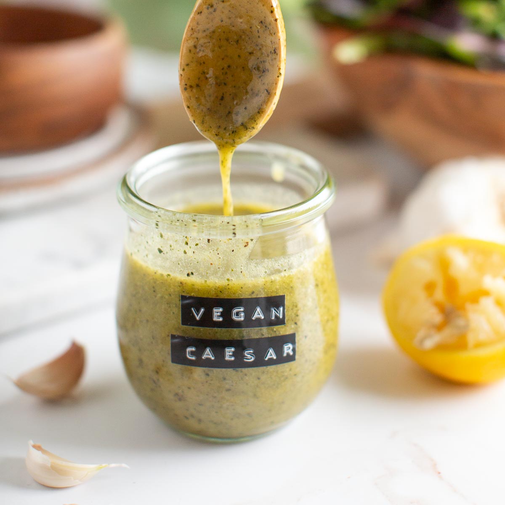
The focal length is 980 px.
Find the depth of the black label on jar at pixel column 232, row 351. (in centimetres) 29.6 cm
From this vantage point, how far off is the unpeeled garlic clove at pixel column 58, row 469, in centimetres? 29.9 cm
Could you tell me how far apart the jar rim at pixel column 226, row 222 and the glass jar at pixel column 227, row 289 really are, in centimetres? 2.0 cm
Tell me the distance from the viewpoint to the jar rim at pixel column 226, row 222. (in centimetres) 28.9 cm
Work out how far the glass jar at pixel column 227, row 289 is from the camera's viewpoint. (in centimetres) 29.3 cm
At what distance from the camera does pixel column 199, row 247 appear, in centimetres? 29.4 cm
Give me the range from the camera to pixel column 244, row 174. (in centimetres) 35.2 cm
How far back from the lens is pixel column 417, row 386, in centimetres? 35.3 cm
